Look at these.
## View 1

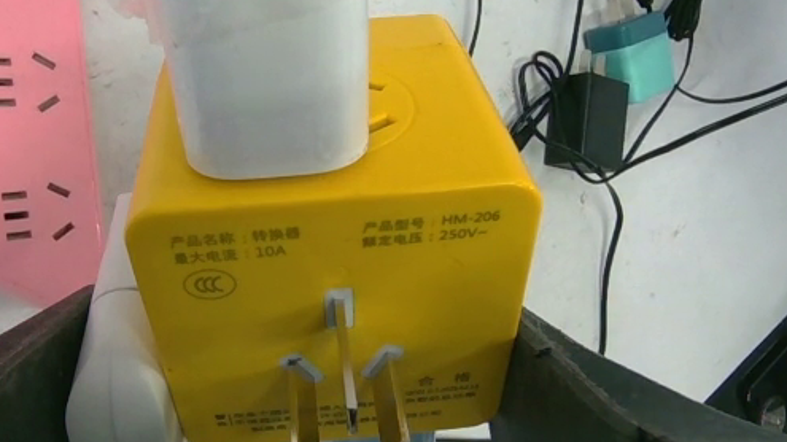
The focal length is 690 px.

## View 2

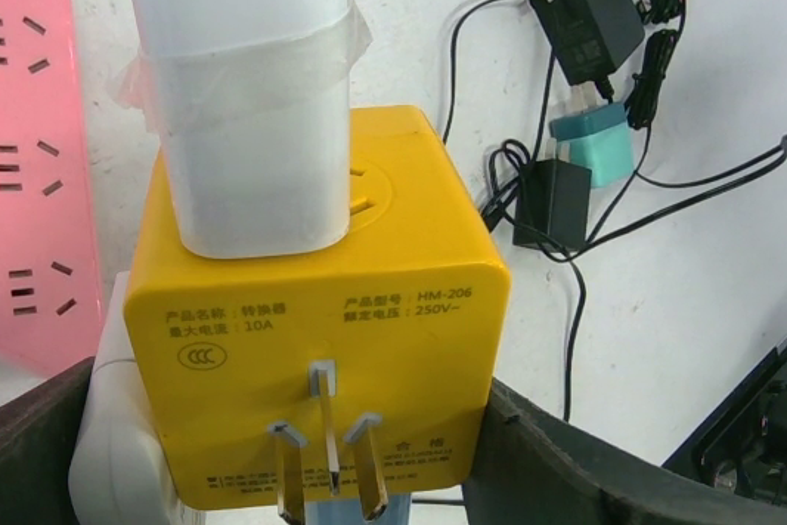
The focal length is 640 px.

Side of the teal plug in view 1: right.
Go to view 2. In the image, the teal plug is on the right.
